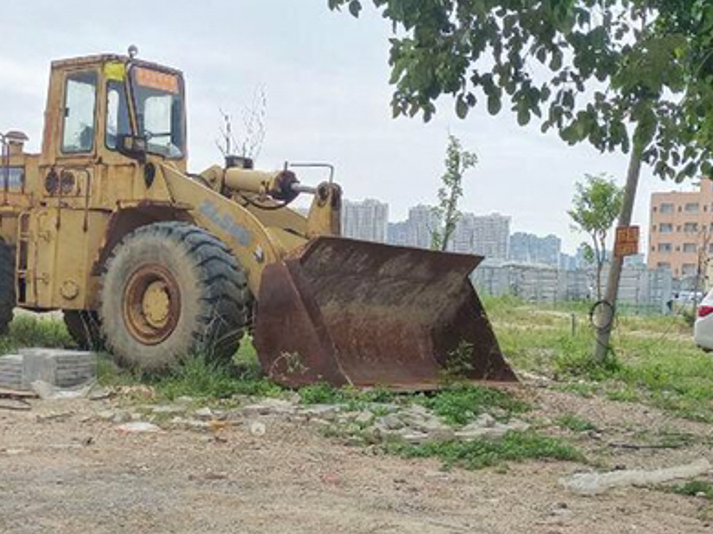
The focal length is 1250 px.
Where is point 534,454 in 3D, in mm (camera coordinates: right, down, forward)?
(1325, 1393, 9195)

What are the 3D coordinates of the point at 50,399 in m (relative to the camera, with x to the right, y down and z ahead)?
(-2.79, 1.21, 11.35)

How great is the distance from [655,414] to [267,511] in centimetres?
709

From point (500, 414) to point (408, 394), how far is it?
0.94 m

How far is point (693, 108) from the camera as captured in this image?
12073mm

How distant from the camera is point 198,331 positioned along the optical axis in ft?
38.4

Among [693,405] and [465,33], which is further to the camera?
[693,405]

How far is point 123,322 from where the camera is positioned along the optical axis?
41.0ft

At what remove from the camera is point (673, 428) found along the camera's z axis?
1184 centimetres

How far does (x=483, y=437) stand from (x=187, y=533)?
154 inches

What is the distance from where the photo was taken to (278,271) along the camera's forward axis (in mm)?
11513

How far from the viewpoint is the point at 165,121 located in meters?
13.6

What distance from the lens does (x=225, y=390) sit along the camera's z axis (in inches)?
450

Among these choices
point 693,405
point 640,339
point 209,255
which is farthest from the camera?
point 640,339

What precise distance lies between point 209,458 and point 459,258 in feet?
16.7

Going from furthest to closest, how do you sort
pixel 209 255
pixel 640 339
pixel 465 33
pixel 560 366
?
pixel 640 339, pixel 560 366, pixel 209 255, pixel 465 33

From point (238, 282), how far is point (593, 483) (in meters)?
4.76

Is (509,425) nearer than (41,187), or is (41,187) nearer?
(509,425)

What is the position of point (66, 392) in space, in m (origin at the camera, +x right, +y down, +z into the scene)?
(-2.73, 1.18, 11.71)

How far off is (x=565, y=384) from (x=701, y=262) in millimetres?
42752

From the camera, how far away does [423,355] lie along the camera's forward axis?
12938 mm

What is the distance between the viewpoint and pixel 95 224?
13.4m

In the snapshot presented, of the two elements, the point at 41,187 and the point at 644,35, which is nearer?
the point at 644,35
